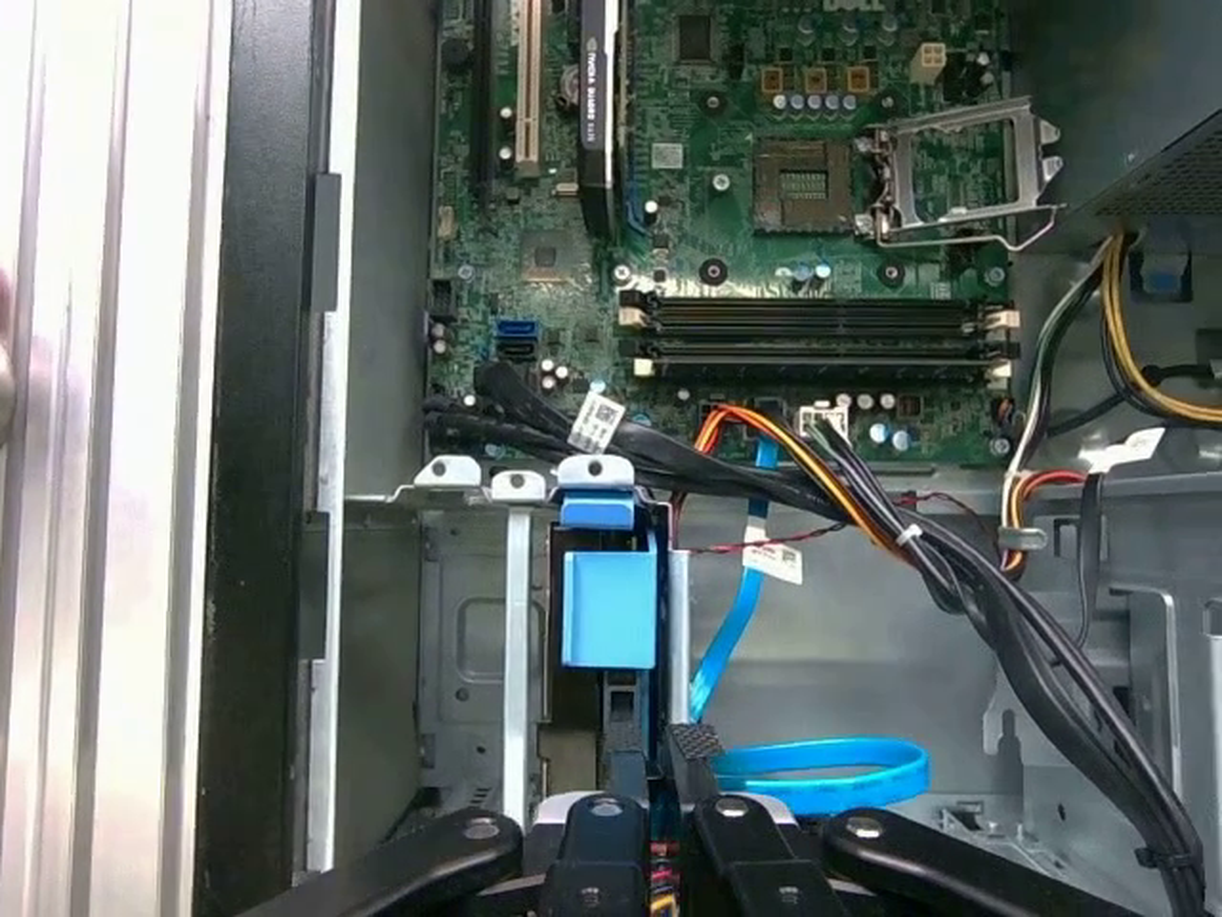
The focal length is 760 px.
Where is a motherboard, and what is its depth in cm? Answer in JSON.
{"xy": [659, 176], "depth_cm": 32.3}
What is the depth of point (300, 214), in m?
0.163
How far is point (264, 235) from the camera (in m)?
0.163
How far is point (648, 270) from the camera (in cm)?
32.0
